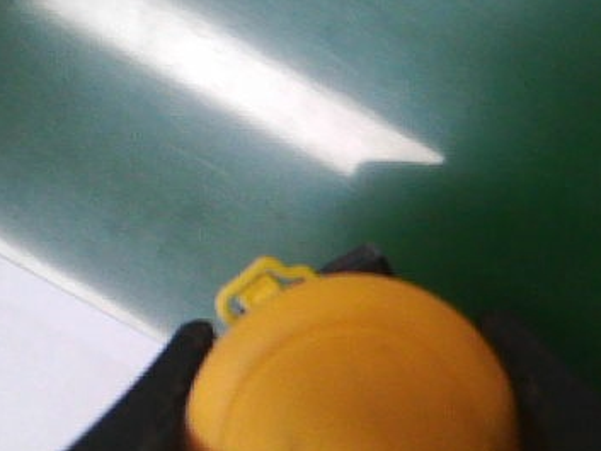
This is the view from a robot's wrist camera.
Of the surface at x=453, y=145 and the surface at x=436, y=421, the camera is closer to the surface at x=436, y=421.
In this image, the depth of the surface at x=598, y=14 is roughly 21.9 cm.
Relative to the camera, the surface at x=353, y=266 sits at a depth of 14.8 cm.
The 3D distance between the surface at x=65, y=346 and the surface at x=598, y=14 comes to 22.0 cm.
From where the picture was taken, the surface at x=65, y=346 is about 32.1 cm away.
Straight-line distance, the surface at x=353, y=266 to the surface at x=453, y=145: 9.0 cm.
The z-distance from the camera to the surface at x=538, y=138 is 22.4 cm.
